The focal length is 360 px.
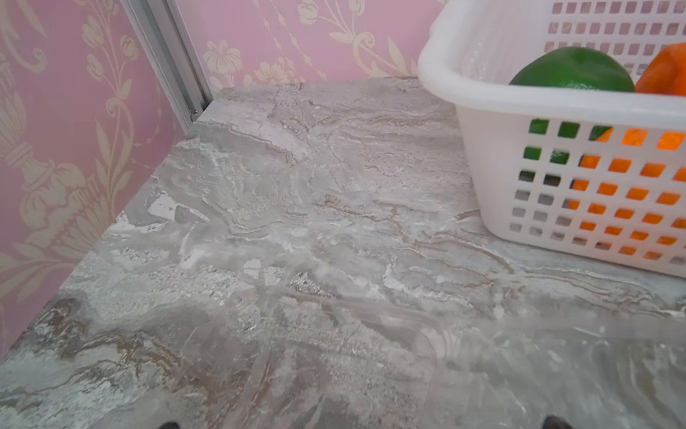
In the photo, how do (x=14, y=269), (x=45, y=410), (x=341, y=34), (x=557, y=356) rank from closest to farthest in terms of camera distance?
(x=557, y=356)
(x=45, y=410)
(x=14, y=269)
(x=341, y=34)

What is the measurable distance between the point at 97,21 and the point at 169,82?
9.2cm

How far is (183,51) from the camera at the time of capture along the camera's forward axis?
444 mm

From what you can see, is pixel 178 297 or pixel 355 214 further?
pixel 355 214

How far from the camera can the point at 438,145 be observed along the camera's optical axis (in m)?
0.299

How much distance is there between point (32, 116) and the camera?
305mm

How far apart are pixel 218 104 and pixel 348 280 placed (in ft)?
0.965

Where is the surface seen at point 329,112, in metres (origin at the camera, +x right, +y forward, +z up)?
(-0.012, 0.368, 0.095)

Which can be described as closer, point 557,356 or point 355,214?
point 557,356

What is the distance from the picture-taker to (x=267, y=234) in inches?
10.10

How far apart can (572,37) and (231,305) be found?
0.324 meters

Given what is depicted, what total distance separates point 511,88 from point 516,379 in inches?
4.70

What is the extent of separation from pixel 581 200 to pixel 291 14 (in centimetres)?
36.0

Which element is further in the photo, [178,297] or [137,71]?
[137,71]

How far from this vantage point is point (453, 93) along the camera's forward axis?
0.135m

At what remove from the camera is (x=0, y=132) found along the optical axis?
282 mm

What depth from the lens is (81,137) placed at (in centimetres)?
34.7

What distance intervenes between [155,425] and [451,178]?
22.8 cm

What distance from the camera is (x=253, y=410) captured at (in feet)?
0.560

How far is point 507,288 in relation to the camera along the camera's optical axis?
19.3 centimetres

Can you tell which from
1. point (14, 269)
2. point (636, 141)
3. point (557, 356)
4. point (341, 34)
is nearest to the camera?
point (636, 141)

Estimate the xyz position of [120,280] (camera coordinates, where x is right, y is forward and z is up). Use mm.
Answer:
(-147, 247, -42)

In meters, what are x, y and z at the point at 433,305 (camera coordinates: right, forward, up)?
(0.050, 0.193, -0.047)
